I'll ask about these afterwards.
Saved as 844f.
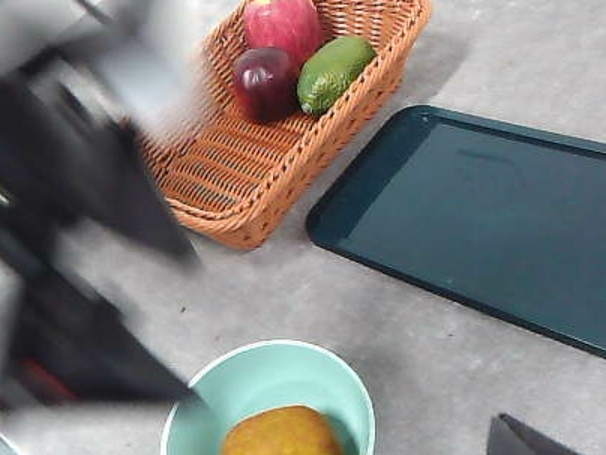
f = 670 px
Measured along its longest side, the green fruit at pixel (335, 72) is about 0.075 m.
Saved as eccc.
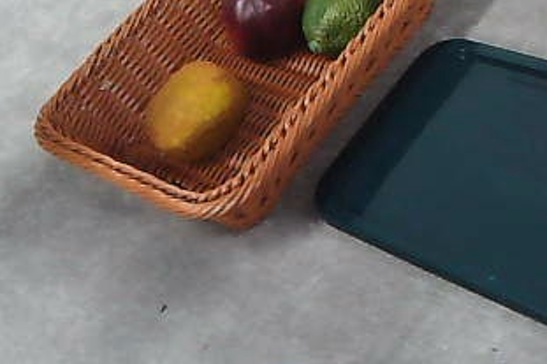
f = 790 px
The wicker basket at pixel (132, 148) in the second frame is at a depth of 0.569 m.
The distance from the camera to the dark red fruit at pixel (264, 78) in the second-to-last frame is 0.567 m.
